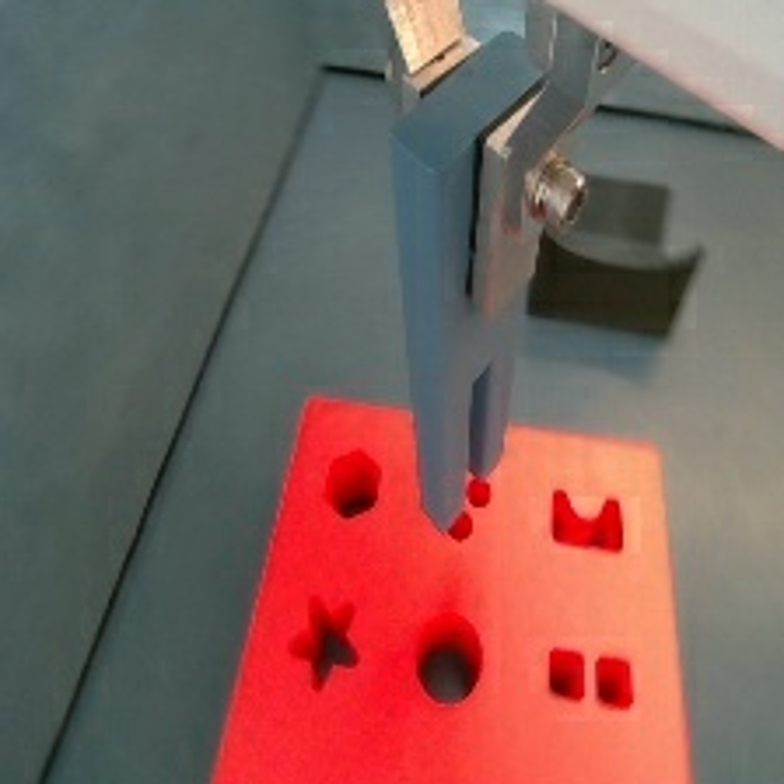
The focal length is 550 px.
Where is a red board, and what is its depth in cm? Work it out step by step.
Position in the image: (551, 600)
Edge pixels: (257, 602), (673, 602)
Size in the image = 673 - 257 = 416 px
Actual size ≈ 23.2 cm
Distance = focal length · actual size / size in the image = 550 · 23.2 / 416 = 30.7 cm
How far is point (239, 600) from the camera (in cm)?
35.2
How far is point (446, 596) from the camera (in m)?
0.305
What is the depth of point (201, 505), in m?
0.381
